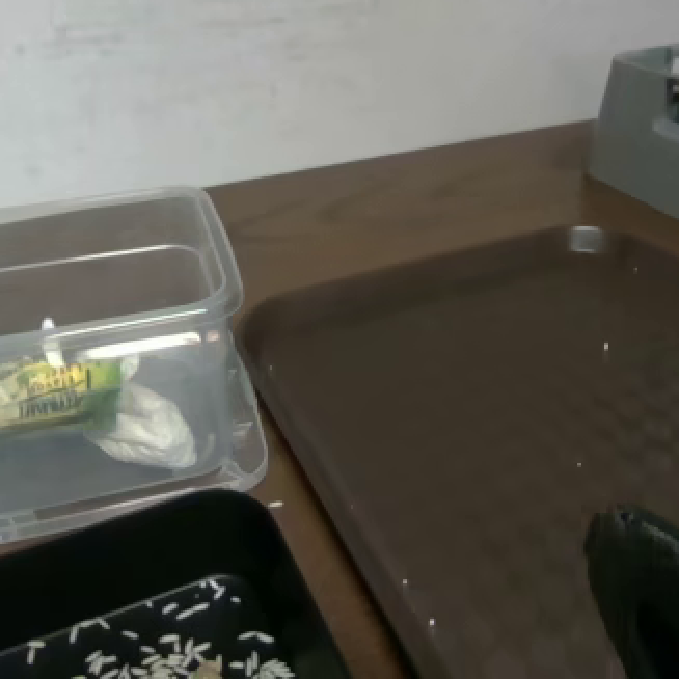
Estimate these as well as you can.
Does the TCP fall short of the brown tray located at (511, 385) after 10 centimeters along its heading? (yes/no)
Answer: Yes.
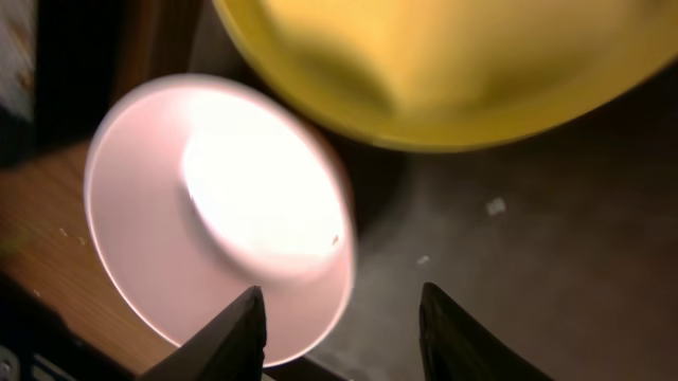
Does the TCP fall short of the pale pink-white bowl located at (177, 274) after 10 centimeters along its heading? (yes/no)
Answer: No.
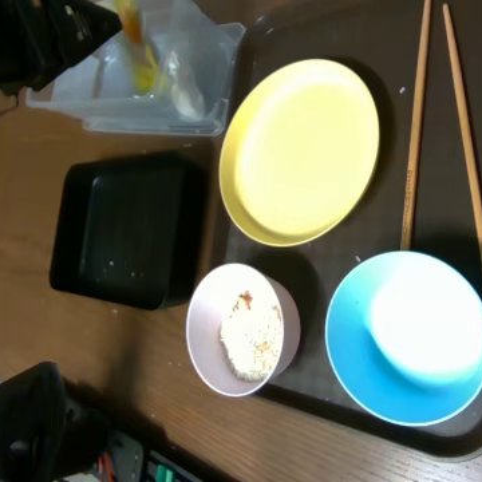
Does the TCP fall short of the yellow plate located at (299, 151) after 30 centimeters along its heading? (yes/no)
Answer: Yes.
